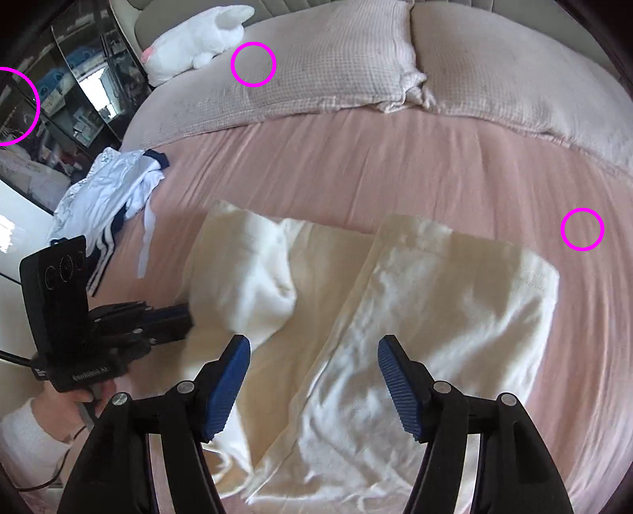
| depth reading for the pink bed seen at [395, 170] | 193 millimetres |
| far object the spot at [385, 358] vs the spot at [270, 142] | The spot at [270, 142] |
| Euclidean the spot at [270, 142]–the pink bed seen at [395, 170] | 154 millimetres |
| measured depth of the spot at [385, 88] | 201 millimetres |
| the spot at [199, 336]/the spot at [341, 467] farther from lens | The spot at [199, 336] |
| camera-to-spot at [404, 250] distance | 134 millimetres |
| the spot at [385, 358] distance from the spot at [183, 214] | 275 millimetres |
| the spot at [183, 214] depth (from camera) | 262 millimetres |
